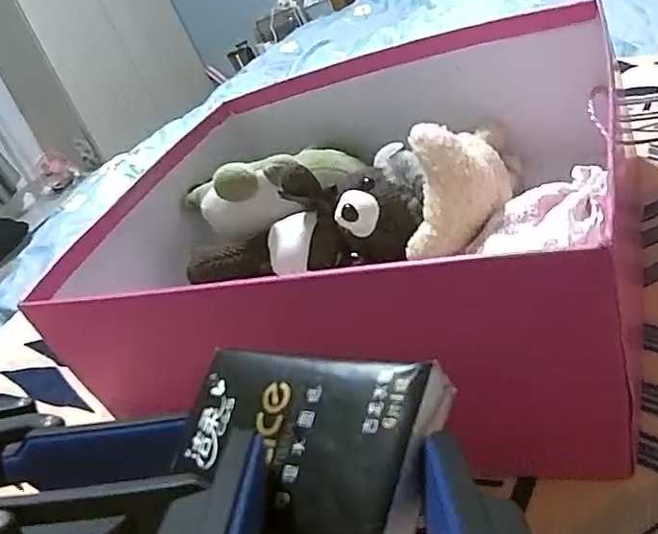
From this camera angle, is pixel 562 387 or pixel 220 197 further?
pixel 220 197

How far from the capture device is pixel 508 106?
348 mm

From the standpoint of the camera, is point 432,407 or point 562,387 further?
point 562,387

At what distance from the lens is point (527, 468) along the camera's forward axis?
19.8 centimetres

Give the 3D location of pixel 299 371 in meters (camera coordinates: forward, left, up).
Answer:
(0.132, 0.007, -0.024)

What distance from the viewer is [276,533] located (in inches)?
4.54

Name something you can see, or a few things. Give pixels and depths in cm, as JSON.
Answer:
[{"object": "pack", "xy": [334, 450], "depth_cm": 11.7}, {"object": "box", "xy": [363, 335], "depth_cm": 18.4}]

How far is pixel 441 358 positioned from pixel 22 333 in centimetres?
50.4

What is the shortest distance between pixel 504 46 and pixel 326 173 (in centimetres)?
13.9

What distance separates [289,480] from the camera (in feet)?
0.391

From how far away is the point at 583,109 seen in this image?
32.5 centimetres

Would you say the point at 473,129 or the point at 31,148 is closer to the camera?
the point at 473,129

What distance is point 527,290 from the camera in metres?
0.147

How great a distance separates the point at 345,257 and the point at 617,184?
19.4cm

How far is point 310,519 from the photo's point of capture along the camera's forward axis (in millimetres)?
112

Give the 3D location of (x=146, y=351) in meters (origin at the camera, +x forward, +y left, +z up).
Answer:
(0.249, 0.080, -0.036)

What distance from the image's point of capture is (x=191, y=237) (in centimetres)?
39.8

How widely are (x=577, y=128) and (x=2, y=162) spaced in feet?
8.606
